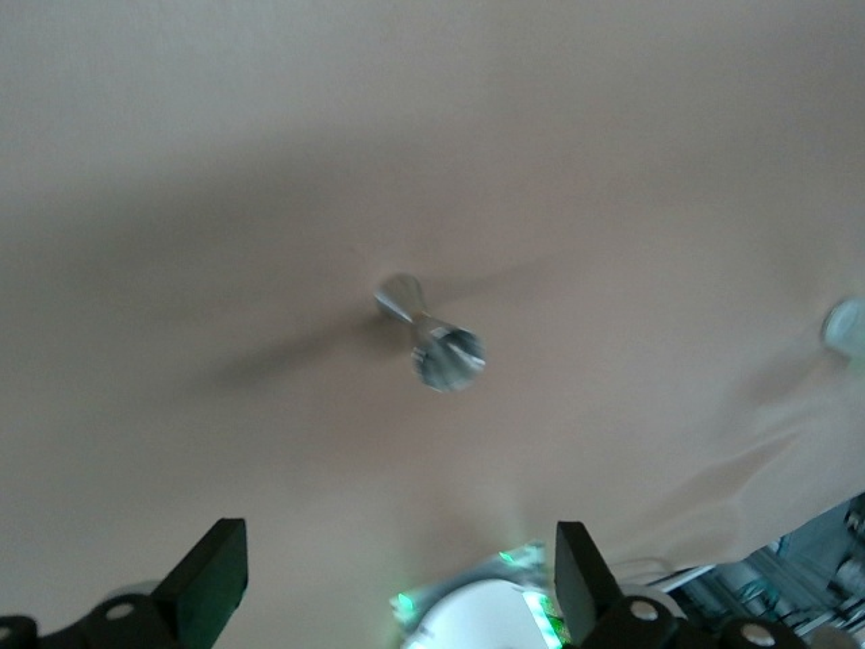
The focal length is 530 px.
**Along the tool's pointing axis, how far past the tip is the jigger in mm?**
Approximately 194 mm.

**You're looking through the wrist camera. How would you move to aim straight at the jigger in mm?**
Right: 18 mm and up: 24 mm.

